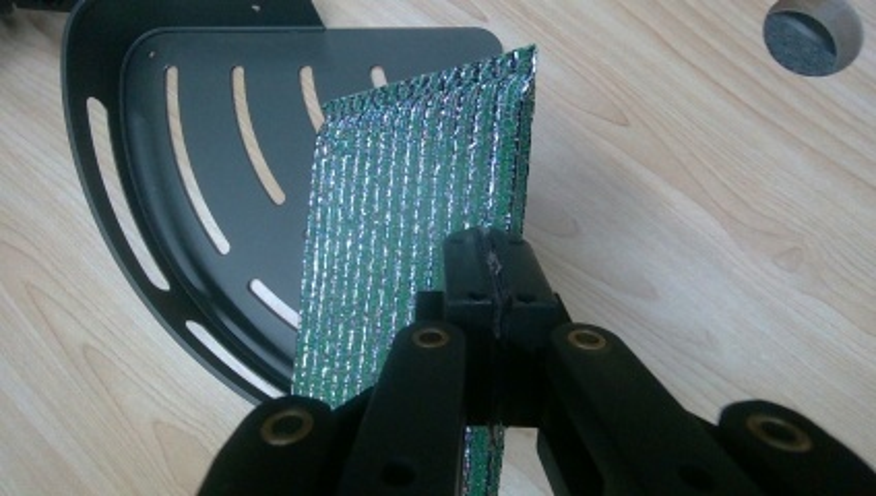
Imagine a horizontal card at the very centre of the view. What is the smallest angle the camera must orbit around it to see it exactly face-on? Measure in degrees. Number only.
8
